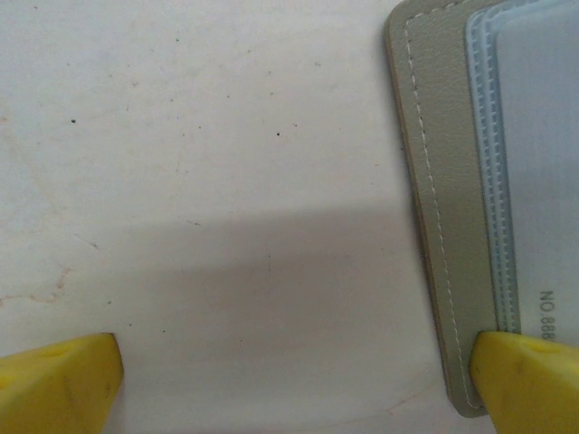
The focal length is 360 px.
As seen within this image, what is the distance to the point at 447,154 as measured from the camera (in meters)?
0.073

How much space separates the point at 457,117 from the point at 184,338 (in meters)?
0.081

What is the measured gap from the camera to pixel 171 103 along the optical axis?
7.2cm

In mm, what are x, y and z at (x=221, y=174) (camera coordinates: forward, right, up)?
(77, -15, 9)

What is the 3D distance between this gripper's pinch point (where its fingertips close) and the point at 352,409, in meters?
0.024

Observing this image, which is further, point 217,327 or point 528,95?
point 217,327

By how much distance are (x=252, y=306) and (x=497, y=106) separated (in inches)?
2.68

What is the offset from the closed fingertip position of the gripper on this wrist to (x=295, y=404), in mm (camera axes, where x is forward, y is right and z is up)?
(2, 0, -16)

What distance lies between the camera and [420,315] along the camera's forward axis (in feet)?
0.288

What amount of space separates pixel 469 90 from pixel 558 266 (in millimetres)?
44

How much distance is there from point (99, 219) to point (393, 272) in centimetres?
6.9

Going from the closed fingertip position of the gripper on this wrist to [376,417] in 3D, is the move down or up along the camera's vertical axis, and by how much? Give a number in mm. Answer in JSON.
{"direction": "down", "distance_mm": 21}

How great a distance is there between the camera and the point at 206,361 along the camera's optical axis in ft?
0.299

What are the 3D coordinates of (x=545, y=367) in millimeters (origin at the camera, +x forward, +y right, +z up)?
(69, 50, -30)

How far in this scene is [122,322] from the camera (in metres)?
0.087

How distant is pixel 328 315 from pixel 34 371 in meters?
0.063

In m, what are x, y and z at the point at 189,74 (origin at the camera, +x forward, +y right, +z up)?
(0.071, -0.020, 0.028)

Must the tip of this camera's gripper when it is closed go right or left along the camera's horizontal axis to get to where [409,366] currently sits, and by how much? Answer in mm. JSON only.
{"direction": "right", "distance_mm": 30}

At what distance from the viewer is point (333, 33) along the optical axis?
0.069m

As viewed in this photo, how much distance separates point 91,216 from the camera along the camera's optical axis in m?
0.079

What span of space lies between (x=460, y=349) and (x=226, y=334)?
0.192 feet

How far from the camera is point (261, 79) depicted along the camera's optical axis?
0.071m

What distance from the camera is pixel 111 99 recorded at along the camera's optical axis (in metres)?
0.072
